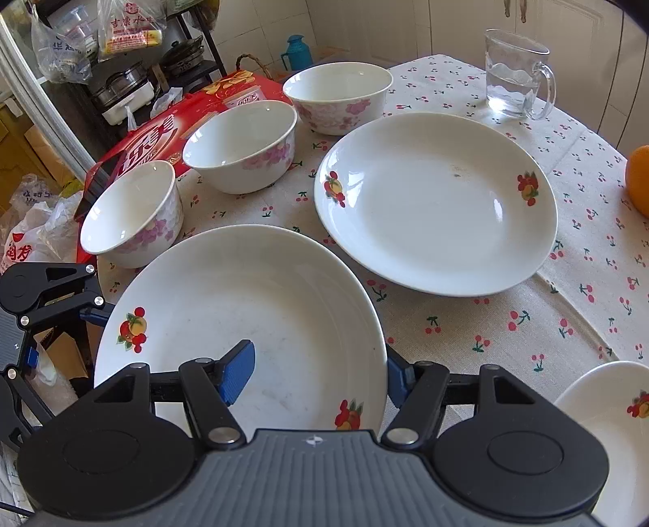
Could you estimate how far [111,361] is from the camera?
0.468 feet

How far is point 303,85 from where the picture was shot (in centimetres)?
28.0

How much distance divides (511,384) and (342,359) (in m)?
0.07

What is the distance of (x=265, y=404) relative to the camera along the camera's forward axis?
0.14m

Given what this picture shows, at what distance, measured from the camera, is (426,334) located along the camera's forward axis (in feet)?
0.57

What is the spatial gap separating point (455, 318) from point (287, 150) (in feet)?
0.61

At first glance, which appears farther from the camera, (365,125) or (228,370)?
(365,125)

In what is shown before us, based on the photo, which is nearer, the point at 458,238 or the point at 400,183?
the point at 458,238

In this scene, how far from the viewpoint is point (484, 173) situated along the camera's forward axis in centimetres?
21.7

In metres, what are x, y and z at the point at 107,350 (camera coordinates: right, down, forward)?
(-0.121, 0.042, 0.143)

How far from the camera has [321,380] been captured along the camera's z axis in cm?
13.6

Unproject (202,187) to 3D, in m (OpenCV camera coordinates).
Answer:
(-0.116, -0.095, 0.288)

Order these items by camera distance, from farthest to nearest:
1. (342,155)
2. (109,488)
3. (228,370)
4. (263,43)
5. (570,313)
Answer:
(263,43), (342,155), (570,313), (228,370), (109,488)

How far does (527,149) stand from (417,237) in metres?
0.18

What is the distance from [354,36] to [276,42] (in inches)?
17.50

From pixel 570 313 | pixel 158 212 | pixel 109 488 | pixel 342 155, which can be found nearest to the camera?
pixel 109 488

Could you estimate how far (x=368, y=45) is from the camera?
1.17 m

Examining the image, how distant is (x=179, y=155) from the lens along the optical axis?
39.7cm

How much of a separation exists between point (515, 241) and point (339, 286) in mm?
141

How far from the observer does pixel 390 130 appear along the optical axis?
0.24m

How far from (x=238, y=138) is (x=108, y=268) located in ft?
0.63

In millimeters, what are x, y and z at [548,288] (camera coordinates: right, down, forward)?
(164, 7, 166)

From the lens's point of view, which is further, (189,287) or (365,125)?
(365,125)
